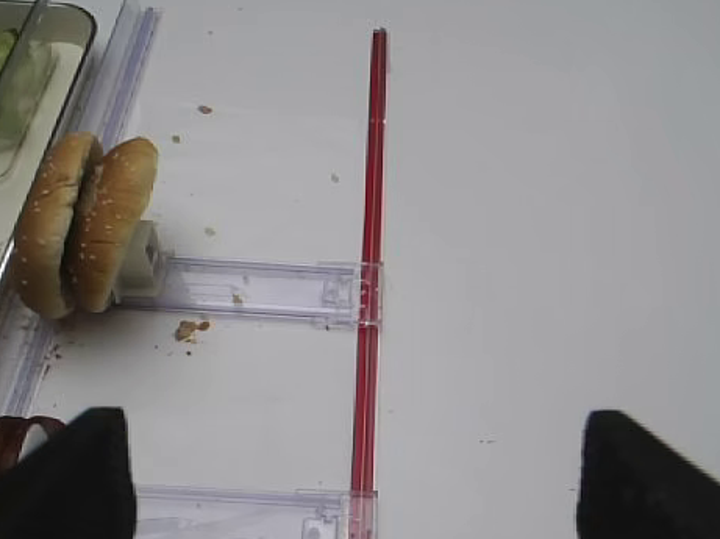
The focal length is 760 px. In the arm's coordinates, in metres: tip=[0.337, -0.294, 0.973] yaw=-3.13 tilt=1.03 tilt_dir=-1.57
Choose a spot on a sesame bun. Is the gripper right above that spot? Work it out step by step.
Sesame bun: at (114, 196)
Spot straight below the gripper: below the picture
Error right in the picture ≈ -0.103 m
Error up in the picture ≈ 0.181 m
Picture right, in the arm's axes = (cos(yaw), sin(yaw)) = (cos(-3.13), sin(-3.13)) = (-1.000, -0.012)
Picture up, in the arm's axes = (-sin(yaw), cos(yaw)) = (0.012, -1.000)
Move = error right · picture right + error up · picture up = -0.103 · (-1.000, -0.012) + 0.181 · (0.012, -1.000) = (0.105, -0.180) m
New position = tip + move = (0.337, -0.294) + (0.105, -0.180) = (0.442, -0.474) m
Distance to move = √(0.105² + (-0.180)²) = 0.208 m
Lined up (within 0.02 m)? 0.208 ≥ 0.02, so no
